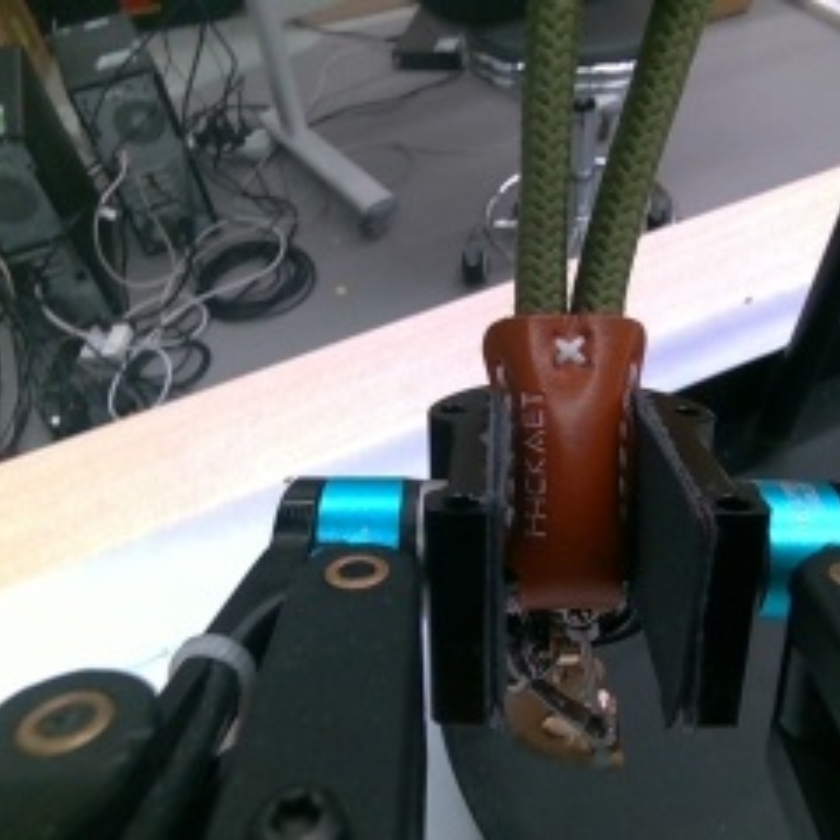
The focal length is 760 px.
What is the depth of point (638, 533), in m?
0.090
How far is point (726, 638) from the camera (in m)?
0.076
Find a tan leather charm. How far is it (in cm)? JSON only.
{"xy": [565, 358], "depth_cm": 8.4}
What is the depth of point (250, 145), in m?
1.769
